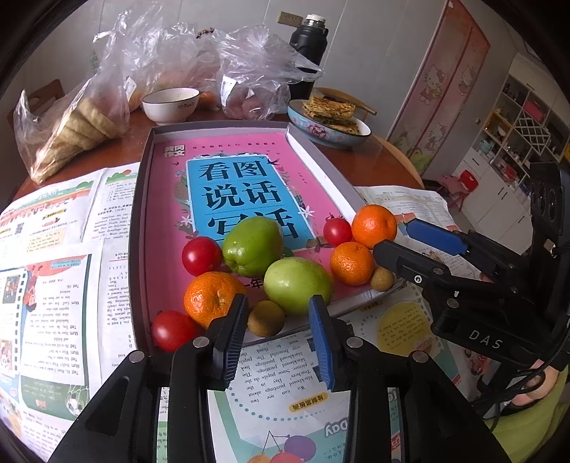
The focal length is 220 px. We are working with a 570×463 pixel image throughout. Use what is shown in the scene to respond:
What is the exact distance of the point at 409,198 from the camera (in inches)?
13.41

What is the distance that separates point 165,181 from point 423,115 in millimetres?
1987

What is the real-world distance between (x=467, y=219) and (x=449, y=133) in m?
1.238

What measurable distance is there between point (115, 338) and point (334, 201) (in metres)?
0.272

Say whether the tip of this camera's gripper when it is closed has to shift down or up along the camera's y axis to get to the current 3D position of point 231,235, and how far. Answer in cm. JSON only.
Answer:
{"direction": "up", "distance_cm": 4.1}

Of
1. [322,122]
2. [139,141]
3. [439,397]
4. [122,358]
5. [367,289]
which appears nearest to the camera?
[439,397]

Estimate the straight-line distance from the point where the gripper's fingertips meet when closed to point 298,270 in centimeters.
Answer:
2.6

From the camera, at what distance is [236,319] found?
9.2 centimetres

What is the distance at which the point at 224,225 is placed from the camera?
0.205m

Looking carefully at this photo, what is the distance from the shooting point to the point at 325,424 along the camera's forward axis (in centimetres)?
12.0

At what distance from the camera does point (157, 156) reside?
9.84 inches

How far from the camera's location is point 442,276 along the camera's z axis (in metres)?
0.096

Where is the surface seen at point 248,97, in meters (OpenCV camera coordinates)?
(-0.061, -0.278, 0.348)

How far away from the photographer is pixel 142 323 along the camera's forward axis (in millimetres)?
119

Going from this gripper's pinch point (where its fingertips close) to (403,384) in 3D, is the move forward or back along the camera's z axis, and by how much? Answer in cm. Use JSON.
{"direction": "back", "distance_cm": 7.5}

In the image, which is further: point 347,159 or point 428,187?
point 428,187

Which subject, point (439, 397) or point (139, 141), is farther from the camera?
point (139, 141)

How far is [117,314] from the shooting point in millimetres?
136

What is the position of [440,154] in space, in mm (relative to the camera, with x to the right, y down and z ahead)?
(1746, -971, 1786)

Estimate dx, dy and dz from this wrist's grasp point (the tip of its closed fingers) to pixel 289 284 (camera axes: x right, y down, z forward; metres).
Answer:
(0.006, -0.008, 0.011)

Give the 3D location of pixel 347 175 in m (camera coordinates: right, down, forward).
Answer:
(0.110, -0.114, 0.341)

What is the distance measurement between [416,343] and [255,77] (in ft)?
1.531

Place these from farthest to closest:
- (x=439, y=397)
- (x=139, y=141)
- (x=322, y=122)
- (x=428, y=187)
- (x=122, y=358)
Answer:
(x=428, y=187), (x=322, y=122), (x=139, y=141), (x=122, y=358), (x=439, y=397)

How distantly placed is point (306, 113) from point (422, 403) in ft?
1.549

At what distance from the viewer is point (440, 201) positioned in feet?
1.314

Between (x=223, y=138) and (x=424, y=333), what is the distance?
1.235ft

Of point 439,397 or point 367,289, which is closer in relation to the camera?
point 439,397
